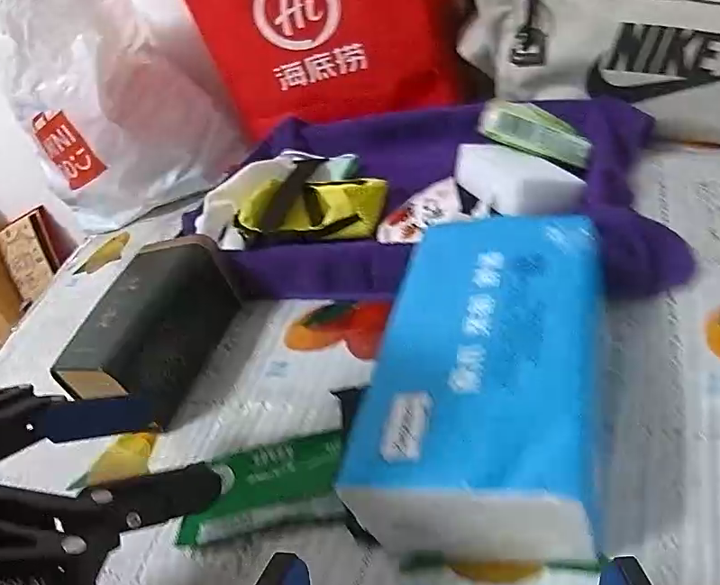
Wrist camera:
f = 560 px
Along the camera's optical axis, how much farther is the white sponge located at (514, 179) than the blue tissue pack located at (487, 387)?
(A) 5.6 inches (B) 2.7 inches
(A)
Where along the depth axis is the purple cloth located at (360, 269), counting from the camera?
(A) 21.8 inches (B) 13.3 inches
(B)
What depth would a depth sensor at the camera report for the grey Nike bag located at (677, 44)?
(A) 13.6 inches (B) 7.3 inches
(A)
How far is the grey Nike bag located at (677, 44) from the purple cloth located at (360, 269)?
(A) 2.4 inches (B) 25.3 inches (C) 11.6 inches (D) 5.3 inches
(C)
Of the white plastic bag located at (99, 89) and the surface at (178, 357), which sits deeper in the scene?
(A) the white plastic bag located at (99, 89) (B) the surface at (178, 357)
(A)
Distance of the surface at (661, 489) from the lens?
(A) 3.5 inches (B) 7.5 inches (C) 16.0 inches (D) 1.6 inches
(B)
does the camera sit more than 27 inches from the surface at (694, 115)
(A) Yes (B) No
(B)
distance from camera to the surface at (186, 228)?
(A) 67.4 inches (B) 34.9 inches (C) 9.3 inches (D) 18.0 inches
(D)
